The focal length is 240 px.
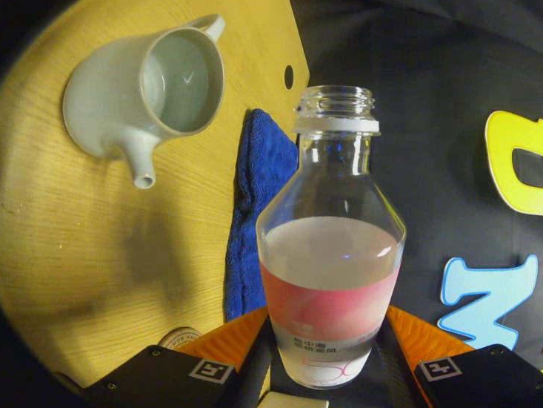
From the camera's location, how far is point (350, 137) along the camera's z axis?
73 mm

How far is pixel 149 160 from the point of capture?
9.4 centimetres

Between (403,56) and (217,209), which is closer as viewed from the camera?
(217,209)

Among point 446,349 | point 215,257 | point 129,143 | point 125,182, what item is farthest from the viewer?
point 215,257

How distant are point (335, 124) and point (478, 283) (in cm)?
54.9

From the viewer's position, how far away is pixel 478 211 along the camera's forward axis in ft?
1.231

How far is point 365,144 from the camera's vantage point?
7.5 centimetres

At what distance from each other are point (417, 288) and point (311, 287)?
1.505 ft

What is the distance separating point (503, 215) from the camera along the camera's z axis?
1.143 ft

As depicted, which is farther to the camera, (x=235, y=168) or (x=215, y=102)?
(x=235, y=168)

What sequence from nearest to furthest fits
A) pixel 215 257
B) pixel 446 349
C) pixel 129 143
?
pixel 446 349
pixel 129 143
pixel 215 257

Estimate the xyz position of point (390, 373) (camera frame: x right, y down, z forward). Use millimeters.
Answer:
(45, 84, 67)

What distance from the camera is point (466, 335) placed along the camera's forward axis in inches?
13.00

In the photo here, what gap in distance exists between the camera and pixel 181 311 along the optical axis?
0.656ft

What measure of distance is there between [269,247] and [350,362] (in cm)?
8.4

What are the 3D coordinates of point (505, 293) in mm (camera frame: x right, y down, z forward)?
(524, 247, 306)

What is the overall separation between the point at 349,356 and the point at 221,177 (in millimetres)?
235

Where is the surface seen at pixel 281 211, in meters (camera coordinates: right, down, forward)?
(0.004, 0.003, 0.082)

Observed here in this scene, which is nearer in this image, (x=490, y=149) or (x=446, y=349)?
(x=446, y=349)

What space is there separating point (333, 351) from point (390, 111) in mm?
546

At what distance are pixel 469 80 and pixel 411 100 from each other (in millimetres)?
187

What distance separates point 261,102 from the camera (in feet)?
1.106

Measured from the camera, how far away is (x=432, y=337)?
0.238ft
